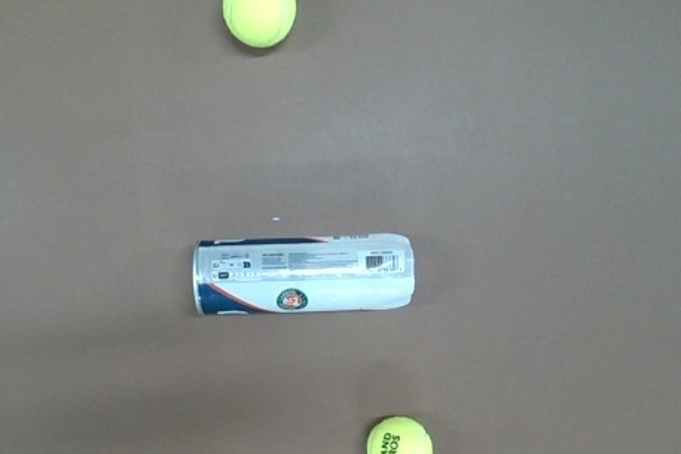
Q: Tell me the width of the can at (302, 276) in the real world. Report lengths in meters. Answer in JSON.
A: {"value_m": 0.070}
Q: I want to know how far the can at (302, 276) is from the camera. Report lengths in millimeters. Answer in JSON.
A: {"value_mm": 541}
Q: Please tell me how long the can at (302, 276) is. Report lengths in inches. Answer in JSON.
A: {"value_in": 8.2}
